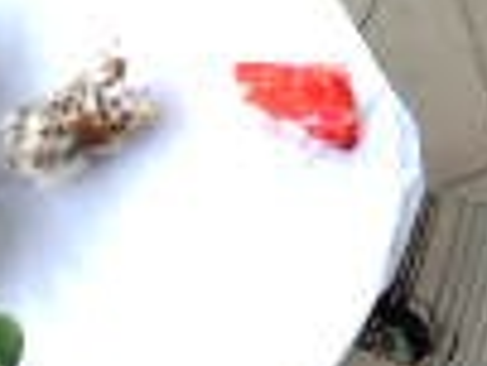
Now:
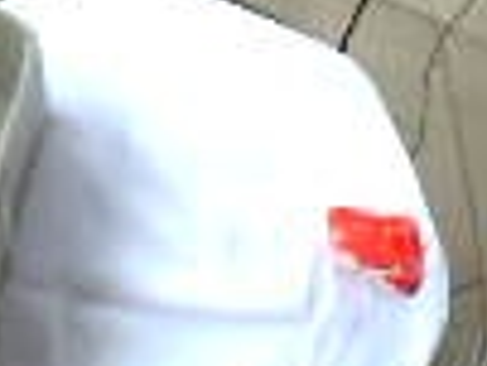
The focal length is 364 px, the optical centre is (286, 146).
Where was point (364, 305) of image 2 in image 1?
[295, 166]
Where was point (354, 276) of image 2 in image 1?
[275, 134]
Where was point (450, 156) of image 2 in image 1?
[461, 38]
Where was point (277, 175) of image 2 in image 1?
[176, 41]
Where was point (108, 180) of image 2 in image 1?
[9, 76]
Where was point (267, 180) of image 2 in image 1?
[165, 47]
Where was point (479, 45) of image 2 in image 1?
out of view
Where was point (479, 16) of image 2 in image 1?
out of view
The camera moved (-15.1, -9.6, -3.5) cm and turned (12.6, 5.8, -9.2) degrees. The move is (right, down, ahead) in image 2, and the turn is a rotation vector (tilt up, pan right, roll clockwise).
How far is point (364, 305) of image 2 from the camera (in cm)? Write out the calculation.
Same point in image 1: (295, 166)
Lens distortion: too large to triangulate
Estimated depth ≈ 47.0 cm
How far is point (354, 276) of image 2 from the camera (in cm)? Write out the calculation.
Same point in image 1: (275, 134)
Lens distortion: too large to triangulate
Estimated depth ≈ 47.4 cm
